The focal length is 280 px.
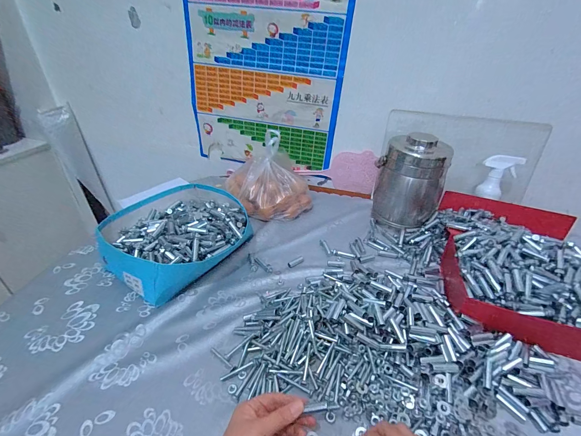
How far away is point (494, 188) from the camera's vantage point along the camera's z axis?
2.397ft

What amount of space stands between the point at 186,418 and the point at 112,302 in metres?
0.27

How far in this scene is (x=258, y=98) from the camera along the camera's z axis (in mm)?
843

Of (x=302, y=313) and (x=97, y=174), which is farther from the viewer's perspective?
(x=97, y=174)

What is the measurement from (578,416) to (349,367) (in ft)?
1.05

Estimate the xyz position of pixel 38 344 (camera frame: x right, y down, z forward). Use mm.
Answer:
(-406, 204, 452)

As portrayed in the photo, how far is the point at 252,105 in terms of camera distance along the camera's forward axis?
85.5 centimetres

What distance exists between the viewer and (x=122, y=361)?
1.439ft

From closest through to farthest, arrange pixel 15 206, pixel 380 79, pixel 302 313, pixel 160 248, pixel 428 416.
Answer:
pixel 428 416
pixel 302 313
pixel 160 248
pixel 380 79
pixel 15 206

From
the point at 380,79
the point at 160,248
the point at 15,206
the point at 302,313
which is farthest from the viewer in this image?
the point at 15,206

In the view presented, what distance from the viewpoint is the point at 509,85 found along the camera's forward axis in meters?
0.75

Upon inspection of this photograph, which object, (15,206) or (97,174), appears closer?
(15,206)

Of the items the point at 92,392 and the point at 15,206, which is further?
the point at 15,206

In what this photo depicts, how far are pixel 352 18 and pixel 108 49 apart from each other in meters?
0.80

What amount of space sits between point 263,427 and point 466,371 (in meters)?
0.31

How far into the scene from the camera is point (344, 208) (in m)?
0.82

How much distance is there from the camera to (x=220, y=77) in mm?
840

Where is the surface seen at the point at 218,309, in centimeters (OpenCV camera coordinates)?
(-13.4, 17.0, 52.2)

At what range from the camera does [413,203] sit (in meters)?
0.71

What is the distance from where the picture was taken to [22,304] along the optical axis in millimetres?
515

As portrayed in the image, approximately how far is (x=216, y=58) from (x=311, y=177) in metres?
0.45

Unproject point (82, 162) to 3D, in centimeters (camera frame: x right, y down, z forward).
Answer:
(-85.3, -22.9, 115.2)

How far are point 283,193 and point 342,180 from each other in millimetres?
265
